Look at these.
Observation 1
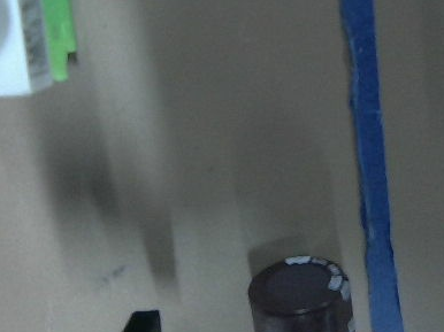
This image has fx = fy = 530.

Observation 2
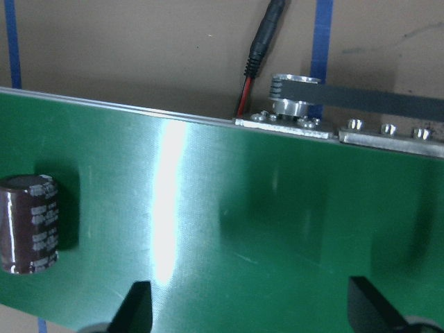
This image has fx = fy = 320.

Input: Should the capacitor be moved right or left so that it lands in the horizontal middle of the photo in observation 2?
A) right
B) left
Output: A)
